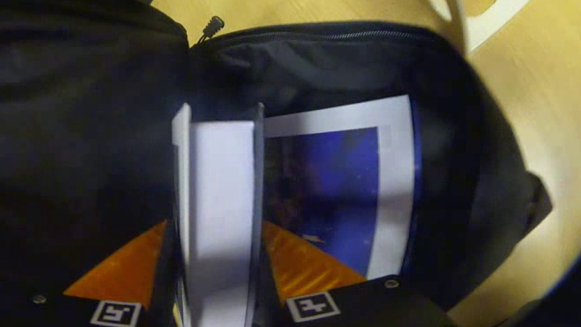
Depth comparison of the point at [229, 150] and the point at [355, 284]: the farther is the point at [229, 150].
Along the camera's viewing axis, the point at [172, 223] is 141 mm out.
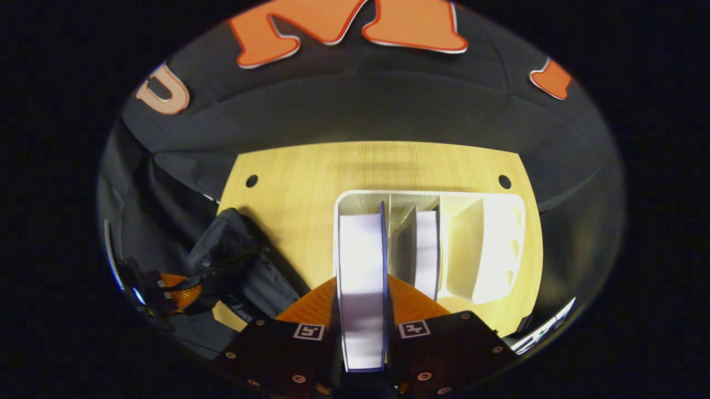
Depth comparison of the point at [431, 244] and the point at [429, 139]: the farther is the point at [429, 139].
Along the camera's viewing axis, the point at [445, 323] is 60 mm out.
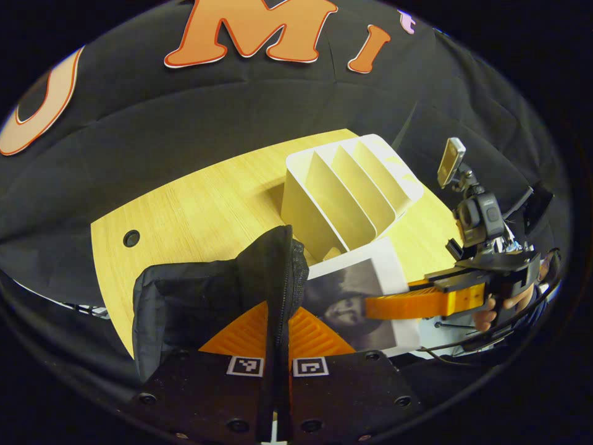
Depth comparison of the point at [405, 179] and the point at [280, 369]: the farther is the point at [405, 179].
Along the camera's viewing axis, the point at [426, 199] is 738 mm out.
